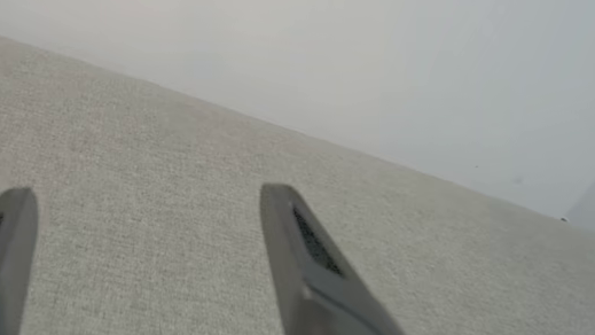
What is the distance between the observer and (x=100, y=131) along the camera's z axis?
0.313 m

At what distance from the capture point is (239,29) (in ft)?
1.854

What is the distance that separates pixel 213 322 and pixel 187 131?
0.457ft

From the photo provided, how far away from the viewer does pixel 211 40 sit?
22.29 inches

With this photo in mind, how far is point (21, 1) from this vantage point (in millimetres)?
493

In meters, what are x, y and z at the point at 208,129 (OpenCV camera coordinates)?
(-0.056, -0.024, 0.359)

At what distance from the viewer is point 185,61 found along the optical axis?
0.571 meters

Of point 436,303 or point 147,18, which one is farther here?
point 147,18

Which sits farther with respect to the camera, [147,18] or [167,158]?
[147,18]

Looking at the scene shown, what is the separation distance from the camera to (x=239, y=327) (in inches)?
9.84

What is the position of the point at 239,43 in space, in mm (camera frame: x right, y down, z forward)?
(-58, -128, 574)

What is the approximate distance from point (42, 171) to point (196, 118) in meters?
0.121

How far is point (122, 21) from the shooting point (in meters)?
0.530

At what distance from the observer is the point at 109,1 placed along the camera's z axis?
0.516m

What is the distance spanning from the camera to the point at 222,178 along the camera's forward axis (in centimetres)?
32.3

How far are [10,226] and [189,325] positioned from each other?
0.551 feet

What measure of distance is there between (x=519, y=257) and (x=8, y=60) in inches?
13.49

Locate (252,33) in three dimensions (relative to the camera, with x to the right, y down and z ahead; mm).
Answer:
(-44, -136, 572)

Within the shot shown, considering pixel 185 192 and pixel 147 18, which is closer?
pixel 185 192

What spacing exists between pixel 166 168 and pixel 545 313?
218 mm

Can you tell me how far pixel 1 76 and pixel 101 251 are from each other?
15.2cm
